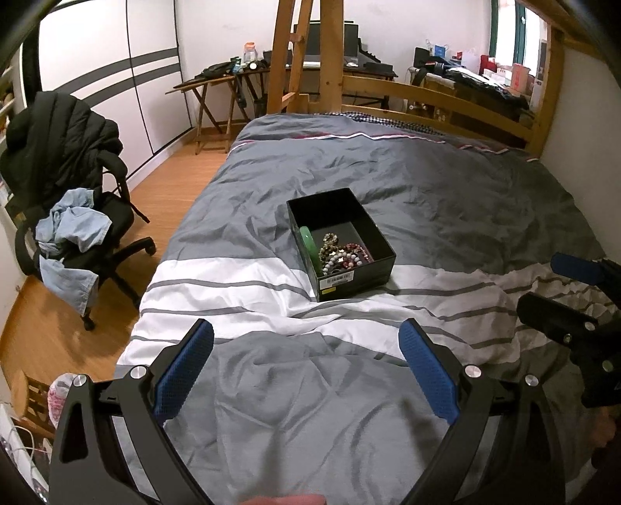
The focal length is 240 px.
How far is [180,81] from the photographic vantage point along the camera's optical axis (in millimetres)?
1786

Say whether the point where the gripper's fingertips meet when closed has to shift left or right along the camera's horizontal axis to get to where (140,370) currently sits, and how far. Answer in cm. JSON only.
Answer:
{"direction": "left", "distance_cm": 6.0}

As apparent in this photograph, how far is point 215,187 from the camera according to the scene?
1.696 feet

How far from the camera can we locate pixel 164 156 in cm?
191.9

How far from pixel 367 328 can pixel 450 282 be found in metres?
0.19

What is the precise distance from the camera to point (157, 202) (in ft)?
4.78

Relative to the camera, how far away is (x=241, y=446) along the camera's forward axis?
14.0 cm

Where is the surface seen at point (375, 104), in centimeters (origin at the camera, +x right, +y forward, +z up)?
(60.1, 176.5, 138.0)

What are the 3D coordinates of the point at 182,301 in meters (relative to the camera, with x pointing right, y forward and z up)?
(-0.193, 0.329, -0.065)

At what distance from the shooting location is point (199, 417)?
0.17 m

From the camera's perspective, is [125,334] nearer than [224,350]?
No

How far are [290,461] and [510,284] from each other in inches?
19.34

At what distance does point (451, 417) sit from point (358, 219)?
1.248 feet

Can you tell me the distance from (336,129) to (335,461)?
78.7 centimetres

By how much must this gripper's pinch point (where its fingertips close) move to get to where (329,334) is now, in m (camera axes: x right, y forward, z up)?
(0.025, 0.142, -0.054)

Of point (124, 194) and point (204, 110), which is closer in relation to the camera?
point (124, 194)

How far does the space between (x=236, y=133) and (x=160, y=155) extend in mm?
786

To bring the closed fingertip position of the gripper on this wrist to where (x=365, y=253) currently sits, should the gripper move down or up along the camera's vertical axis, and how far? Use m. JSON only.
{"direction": "up", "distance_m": 0.045}

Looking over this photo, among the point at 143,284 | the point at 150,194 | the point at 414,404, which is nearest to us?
the point at 414,404

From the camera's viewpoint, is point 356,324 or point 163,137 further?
point 163,137

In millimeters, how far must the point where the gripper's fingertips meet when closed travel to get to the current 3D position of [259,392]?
91

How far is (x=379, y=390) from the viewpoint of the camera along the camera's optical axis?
15.8 cm

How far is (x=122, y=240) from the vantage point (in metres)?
1.22

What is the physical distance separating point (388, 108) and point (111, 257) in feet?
7.76

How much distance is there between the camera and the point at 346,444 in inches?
4.76

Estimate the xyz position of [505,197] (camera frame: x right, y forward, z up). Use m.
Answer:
(0.588, 0.514, 0.184)

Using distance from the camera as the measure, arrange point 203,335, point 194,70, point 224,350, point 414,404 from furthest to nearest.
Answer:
point 194,70
point 224,350
point 414,404
point 203,335
